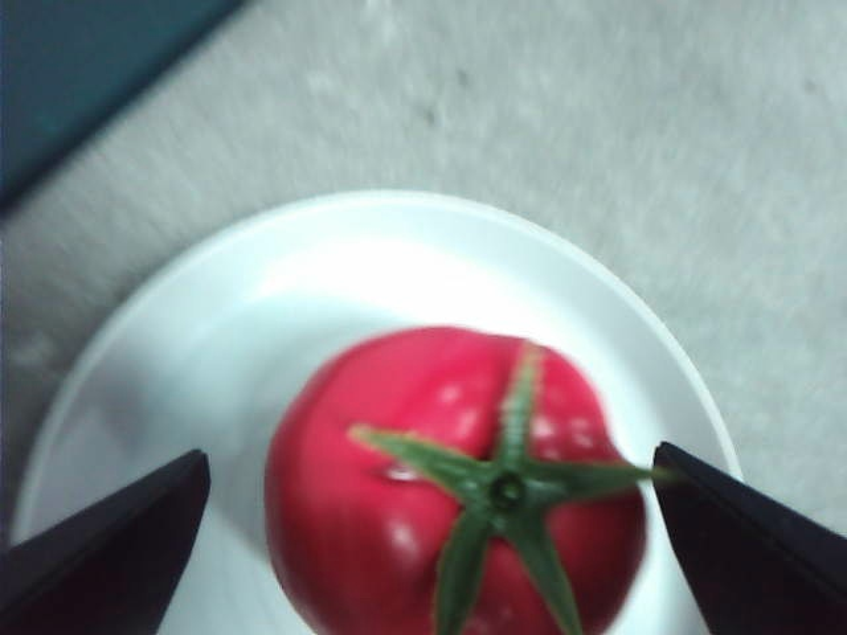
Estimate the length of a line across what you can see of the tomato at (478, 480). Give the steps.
Real size ≈ 7.3 cm
Edges: (265, 480), (635, 480)
Size in the image = 635 - 265 = 370 px
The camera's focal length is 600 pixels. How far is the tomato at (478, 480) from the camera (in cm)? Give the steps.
Depth = focal length * real size / size in the image = 600 * 7.3 / 370 = 11.8 cm
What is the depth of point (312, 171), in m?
0.206
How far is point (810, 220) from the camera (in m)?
0.248
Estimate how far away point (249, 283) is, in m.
0.177
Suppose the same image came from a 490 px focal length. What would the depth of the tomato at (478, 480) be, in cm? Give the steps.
Depth = focal length * real size / size in the image = 490 * 7.3 / 370 = 9.7 cm
